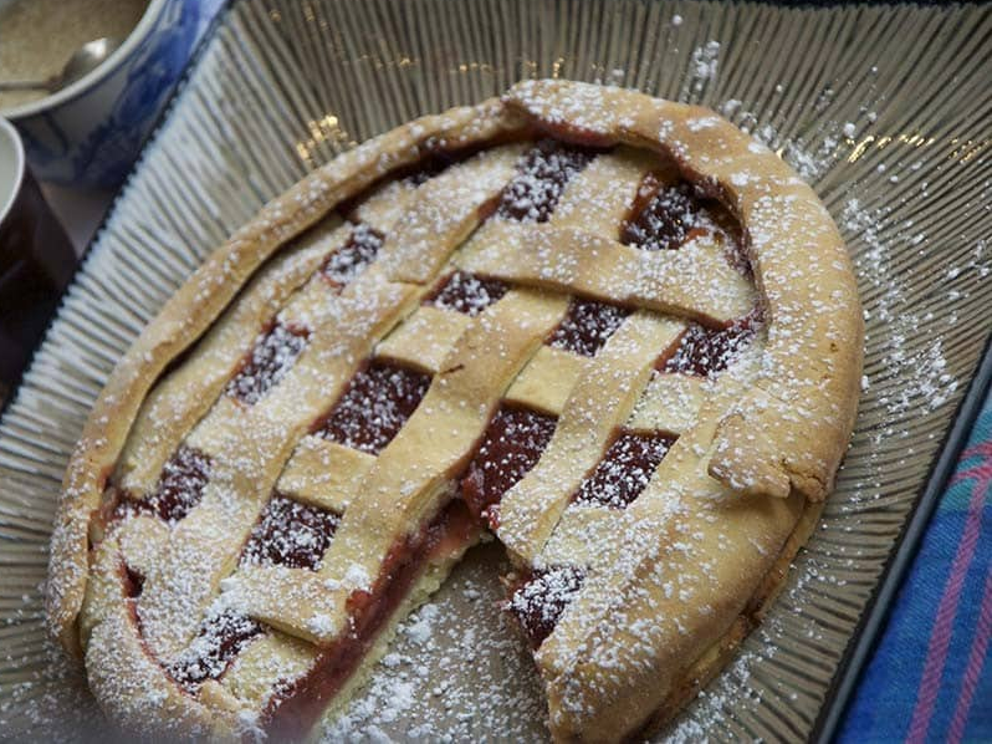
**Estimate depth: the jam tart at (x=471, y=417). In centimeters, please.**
50.0

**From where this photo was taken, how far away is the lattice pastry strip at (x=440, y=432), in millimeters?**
501

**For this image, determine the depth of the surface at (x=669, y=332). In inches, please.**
19.3

